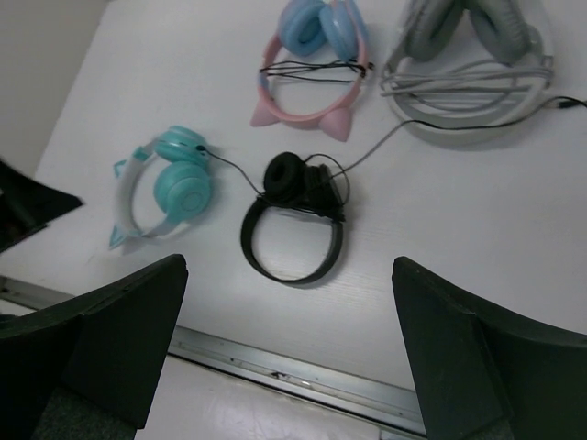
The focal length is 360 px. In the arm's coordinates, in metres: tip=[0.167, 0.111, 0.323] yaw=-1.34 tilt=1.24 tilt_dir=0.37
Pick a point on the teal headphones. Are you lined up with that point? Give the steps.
Teal headphones: pixel (182, 192)
Going straight down, the gripper lands at: (400, 316)
Gap right in the image ≈ -0.278 m
Gap up in the image ≈ 0.174 m
Image right, in the arm's axes = (cos(yaw), sin(yaw)) = (cos(-1.34), sin(-1.34)) = (0.229, -0.973)
Image up, in the arm's axes = (-sin(yaw), cos(yaw)) = (0.973, 0.229)
Move = gap right × image right + gap up × image up = -0.278 × (0.229, -0.973) + 0.174 × (0.973, 0.229) = (0.106, 0.310) m
Goal = tip + move = (0.167, 0.111) + (0.106, 0.310) = (0.273, 0.421) m
Distance to move = √(0.106² + 0.310²) = 0.328 m
Lined up (within 0.02 m)? 0.328 ≥ 0.02, so no
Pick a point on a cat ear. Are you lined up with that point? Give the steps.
Cat ear: pixel (335, 124)
Going straight down, the gripper lands at: (400, 316)
Gap right in the image ≈ -0.064 m
Gap up in the image ≈ 0.265 m
Image right, in the arm's axes = (cos(yaw), sin(yaw)) = (cos(-1.34), sin(-1.34)) = (0.229, -0.973)
Image up, in the arm's axes = (-sin(yaw), cos(yaw)) = (0.973, 0.229)
Move = gap right × image right + gap up × image up = -0.064 × (0.229, -0.973) + 0.265 × (0.973, 0.229) = (0.243, 0.123) m
Goal = tip + move = (0.167, 0.111) + (0.243, 0.123) = (0.410, 0.234) m
Distance to move = √(0.243² + 0.123²) = 0.272 m
Lined up (within 0.02 m)? 0.272 ≥ 0.02, so no
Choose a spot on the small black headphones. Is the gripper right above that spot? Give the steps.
Small black headphones: pixel (296, 185)
Going straight down, the gripper lands at: (400, 316)
Gap right in the image ≈ -0.111 m
Gap up in the image ≈ 0.166 m
Image right, in the arm's axes = (cos(yaw), sin(yaw)) = (cos(-1.34), sin(-1.34)) = (0.229, -0.973)
Image up, in the arm's axes = (-sin(yaw), cos(yaw)) = (0.973, 0.229)
Move = gap right × image right + gap up × image up = -0.111 × (0.229, -0.973) + 0.166 × (0.973, 0.229) = (0.136, 0.146) m
Goal = tip + move = (0.167, 0.111) + (0.136, 0.146) = (0.303, 0.257) m
Distance to move = √(0.136² + 0.146²) = 0.200 m
Lined up (within 0.02 m)? 0.200 ≥ 0.02, so no
